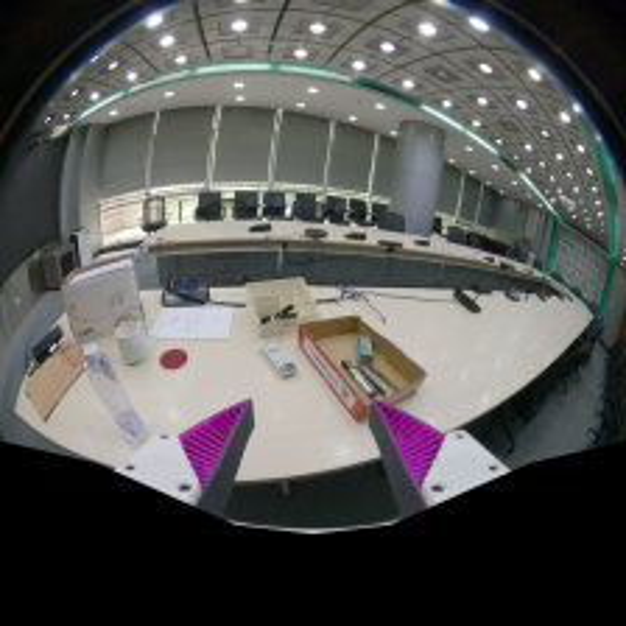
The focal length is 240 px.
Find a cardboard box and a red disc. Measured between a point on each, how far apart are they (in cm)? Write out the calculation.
Cardboard box: pixel (264, 297), depth ≈ 82.7 cm
Red disc: pixel (171, 359), depth ≈ 61.8 cm
Offset in the image plane ≈ 30.8 cm
Depth offset = 82.7 − 61.8 = 20.9 cm
Total distance = √(offset in the image plane² + depth offset²) = √(30.8² + 20.9²) = 37.2 cm
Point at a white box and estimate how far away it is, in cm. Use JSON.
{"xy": [115, 289], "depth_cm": 59.2}
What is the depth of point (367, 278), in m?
2.515
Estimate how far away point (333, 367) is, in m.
0.602
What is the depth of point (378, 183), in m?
5.762
